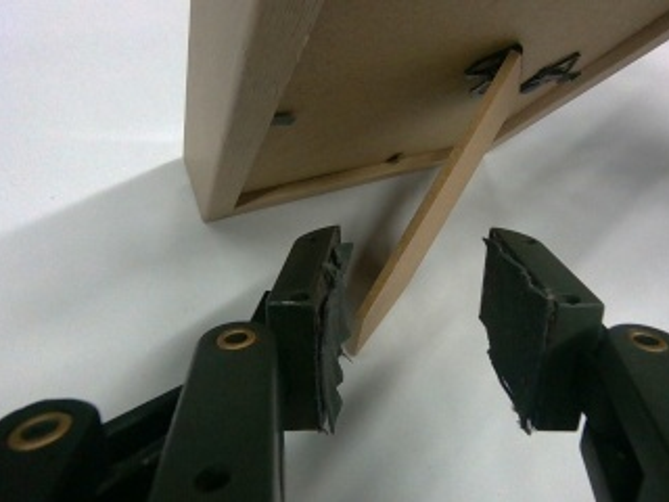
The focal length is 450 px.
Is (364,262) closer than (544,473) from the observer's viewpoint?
No

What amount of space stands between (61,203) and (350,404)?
10.7cm

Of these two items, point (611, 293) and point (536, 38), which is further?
point (611, 293)

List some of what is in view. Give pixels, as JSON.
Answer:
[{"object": "thin wooden strut", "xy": [442, 197]}]

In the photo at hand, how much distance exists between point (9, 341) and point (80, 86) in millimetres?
100

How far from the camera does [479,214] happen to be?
174 millimetres

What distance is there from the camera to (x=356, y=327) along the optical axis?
12.6cm

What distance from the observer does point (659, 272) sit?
17.5cm

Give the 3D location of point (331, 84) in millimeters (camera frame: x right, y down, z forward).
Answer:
(-1, -35, 95)

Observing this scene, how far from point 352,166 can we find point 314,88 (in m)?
0.063

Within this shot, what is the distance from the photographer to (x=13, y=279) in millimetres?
130

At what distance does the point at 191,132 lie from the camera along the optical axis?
0.129m

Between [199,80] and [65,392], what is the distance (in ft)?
0.271

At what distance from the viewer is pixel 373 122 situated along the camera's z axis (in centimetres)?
12.2

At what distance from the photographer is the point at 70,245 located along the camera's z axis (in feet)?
0.454

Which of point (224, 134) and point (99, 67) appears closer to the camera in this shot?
point (224, 134)

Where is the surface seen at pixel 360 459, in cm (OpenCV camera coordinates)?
(0.7, 5.4, 11.8)

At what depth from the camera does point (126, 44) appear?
0.625 feet
